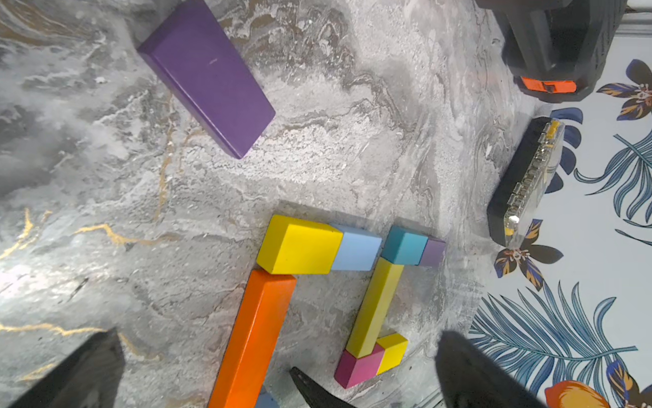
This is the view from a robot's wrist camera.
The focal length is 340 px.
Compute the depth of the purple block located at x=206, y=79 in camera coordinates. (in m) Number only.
0.124
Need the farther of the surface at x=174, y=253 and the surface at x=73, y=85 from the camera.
surface at x=174, y=253
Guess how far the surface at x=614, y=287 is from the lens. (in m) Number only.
0.702
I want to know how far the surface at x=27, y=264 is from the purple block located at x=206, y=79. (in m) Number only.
0.092
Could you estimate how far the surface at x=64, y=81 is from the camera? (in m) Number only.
0.099
